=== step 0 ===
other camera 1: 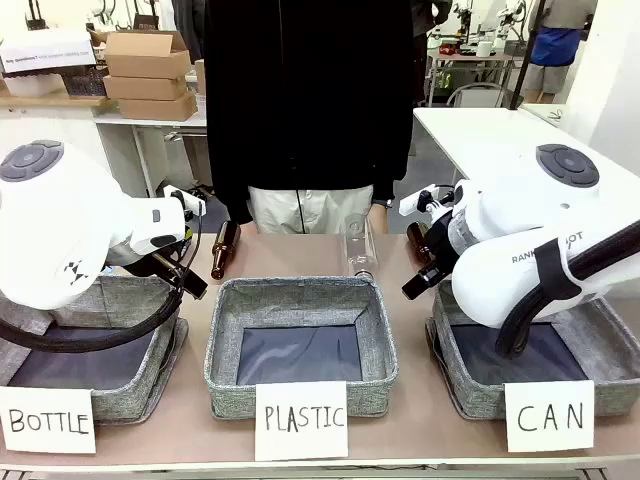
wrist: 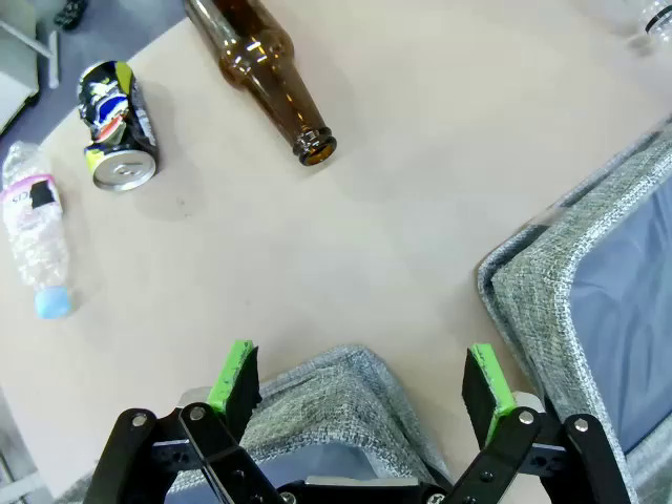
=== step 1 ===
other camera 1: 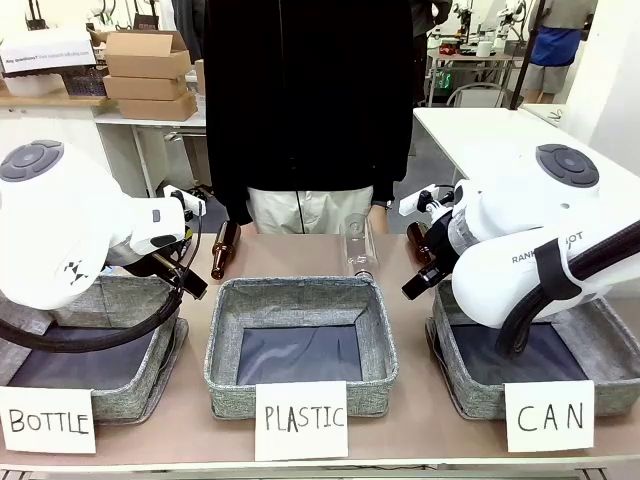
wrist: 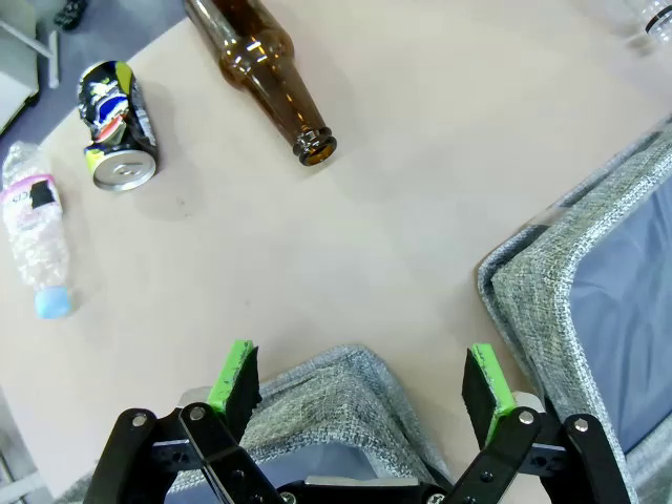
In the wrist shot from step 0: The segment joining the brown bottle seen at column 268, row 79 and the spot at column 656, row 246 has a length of 11.6 in.
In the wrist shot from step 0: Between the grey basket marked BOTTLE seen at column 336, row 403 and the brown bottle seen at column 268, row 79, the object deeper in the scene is the brown bottle.
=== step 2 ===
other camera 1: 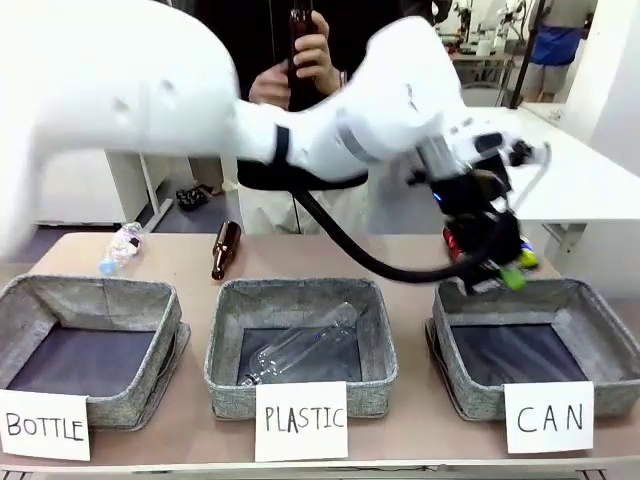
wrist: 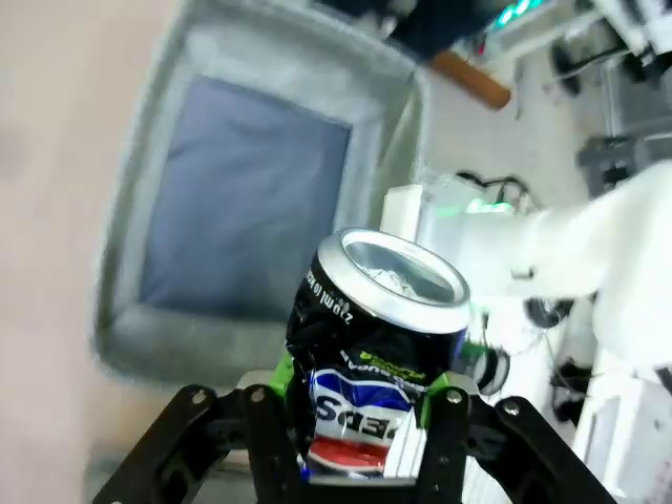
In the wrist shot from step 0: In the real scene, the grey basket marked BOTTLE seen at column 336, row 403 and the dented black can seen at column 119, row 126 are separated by 9.5 in, point to point.
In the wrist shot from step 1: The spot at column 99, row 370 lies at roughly 10.5 in from the camera.
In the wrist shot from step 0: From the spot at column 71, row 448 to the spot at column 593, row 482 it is 15.5 in.
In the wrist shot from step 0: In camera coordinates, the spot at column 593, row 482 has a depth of 2.5 in.
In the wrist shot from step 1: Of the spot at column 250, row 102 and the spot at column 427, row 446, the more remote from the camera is the spot at column 250, row 102.
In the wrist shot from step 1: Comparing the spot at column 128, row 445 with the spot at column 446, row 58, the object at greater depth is the spot at column 446, row 58.
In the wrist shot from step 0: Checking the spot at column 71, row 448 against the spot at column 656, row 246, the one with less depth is the spot at column 656, row 246.
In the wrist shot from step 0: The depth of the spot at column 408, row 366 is 9.1 in.
